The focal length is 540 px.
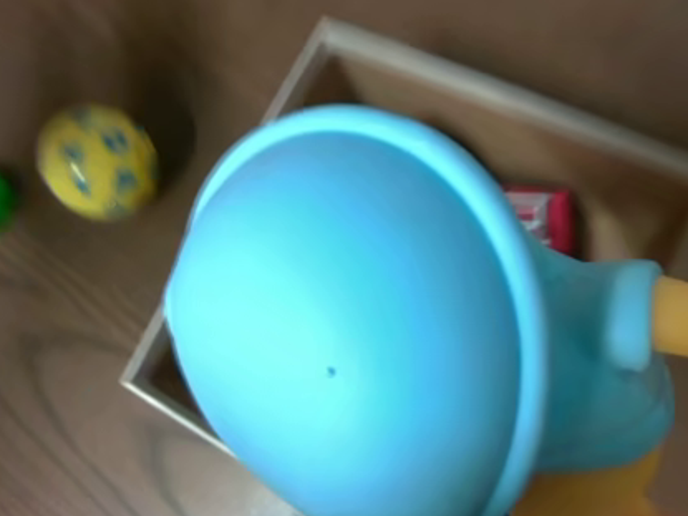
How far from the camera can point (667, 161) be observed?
0.20 m

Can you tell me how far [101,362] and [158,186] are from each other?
121mm

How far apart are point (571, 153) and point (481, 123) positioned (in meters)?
0.04

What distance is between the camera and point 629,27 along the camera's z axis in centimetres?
31.1

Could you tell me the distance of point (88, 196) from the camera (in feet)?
1.09

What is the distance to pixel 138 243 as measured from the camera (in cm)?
37.6

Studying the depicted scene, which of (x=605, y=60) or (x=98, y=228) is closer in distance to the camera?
(x=605, y=60)

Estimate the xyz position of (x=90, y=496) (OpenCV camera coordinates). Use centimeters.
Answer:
(-15.5, 14.8, 34.8)

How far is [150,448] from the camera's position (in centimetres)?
34.3

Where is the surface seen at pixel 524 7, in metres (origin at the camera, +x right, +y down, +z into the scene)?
(0.115, -0.160, 0.332)

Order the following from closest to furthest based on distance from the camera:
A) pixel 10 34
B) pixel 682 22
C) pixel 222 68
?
pixel 682 22 → pixel 222 68 → pixel 10 34

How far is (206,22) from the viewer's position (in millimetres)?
398

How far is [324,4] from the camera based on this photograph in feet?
1.23

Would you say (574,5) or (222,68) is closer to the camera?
(574,5)

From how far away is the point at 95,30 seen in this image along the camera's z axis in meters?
0.42

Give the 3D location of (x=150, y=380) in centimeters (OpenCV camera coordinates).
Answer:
(-8.6, 5.5, 25.0)

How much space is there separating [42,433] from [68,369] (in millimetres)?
43

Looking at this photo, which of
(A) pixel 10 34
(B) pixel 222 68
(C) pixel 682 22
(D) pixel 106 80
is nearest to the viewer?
(C) pixel 682 22

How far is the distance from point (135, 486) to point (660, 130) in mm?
380

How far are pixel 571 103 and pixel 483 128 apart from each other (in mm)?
110

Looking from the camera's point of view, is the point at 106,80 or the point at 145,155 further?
the point at 106,80

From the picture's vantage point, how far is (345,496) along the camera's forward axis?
0.199 ft

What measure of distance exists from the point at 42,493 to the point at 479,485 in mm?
381
